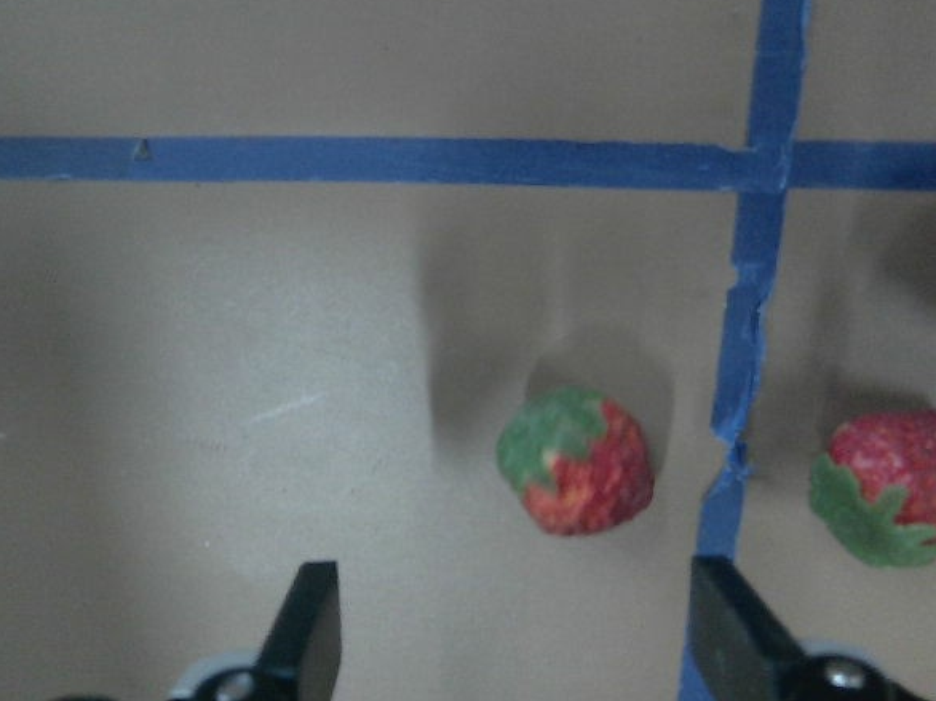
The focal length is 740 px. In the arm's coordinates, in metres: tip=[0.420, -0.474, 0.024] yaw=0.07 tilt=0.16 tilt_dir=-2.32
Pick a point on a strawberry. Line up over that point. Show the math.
Strawberry: pixel (572, 455)
Where the gripper would land: (517, 534)
Gap right in the image: about 0.012 m
Gap up in the image: about 0.032 m
Image right, in the arm's axes = (cos(yaw), sin(yaw)) = (cos(0.07), sin(0.07)) = (0.998, 0.070)
Image up, in the arm's axes = (-sin(yaw), cos(yaw)) = (-0.070, 0.998)
Move = gap right * image right + gap up * image up = 0.012 * (0.998, 0.070) + 0.032 * (-0.070, 0.998) = (0.010, 0.033) m
Target = tip + move = (0.420, -0.474) + (0.010, 0.033) = (0.430, -0.441) m
Distance to move = sqrt(0.010^2 + 0.033^2) = 0.034 m
Lined up already (within 0.02 m)? 0.034 >= 0.02, so no
